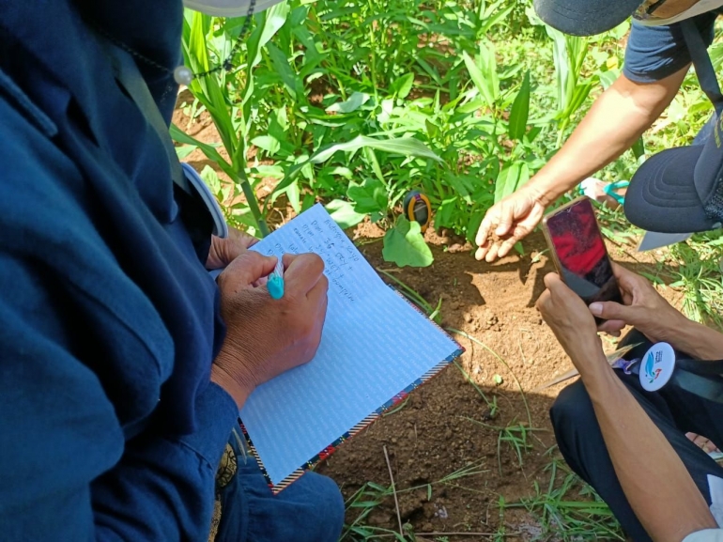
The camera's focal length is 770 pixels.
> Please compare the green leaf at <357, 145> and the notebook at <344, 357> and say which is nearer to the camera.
The notebook
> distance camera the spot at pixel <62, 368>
498 millimetres
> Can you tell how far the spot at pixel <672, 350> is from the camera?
983 millimetres
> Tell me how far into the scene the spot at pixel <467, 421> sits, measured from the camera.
1172 millimetres
